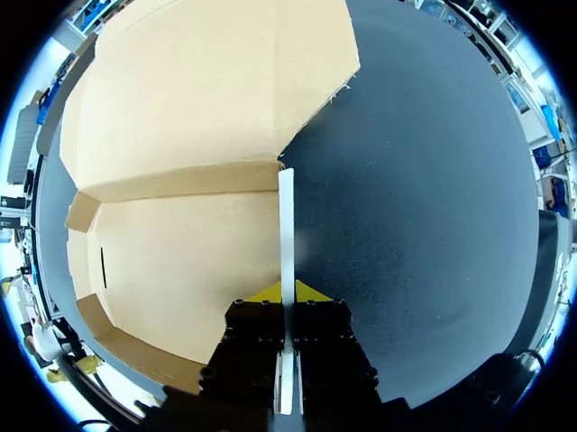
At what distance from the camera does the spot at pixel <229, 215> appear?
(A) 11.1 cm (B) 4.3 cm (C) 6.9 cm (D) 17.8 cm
(A)

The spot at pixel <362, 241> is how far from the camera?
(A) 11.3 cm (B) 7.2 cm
(A)

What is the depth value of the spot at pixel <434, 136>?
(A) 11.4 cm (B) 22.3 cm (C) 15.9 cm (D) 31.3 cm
(A)

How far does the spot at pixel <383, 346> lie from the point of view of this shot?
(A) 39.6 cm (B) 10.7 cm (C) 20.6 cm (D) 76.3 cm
(B)

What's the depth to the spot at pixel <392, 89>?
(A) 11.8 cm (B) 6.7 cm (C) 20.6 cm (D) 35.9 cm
(A)

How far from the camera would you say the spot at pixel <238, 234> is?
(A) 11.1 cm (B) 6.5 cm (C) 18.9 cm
(A)

